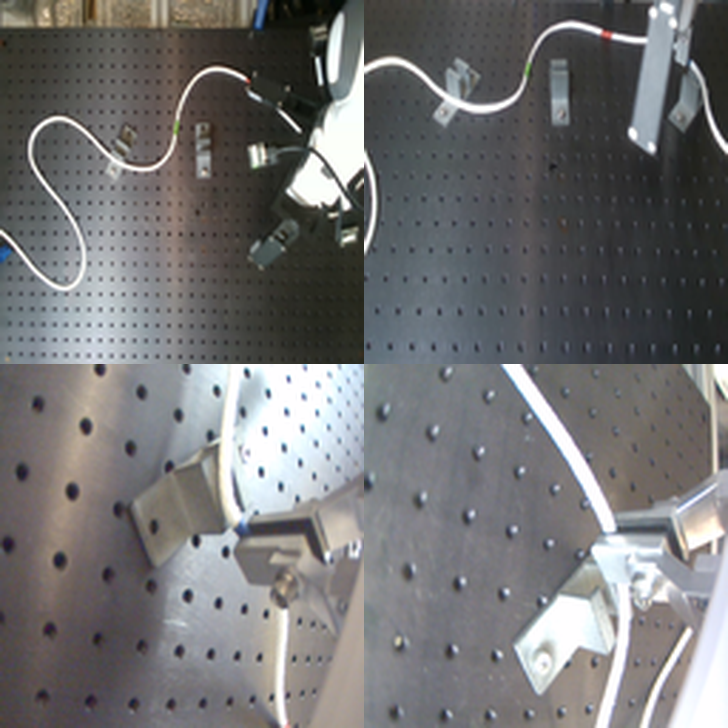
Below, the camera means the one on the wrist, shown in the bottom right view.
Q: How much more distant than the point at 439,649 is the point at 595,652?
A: The point at 595,652 is more remote from the camera than the point at 439,649 by 61mm.
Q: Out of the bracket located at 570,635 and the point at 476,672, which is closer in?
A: When the bracket located at 570,635 and the point at 476,672 are compared by distance to the camera, the closer is the point at 476,672.
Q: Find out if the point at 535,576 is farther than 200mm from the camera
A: No.
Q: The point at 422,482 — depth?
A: The depth of the point at 422,482 is 129mm.
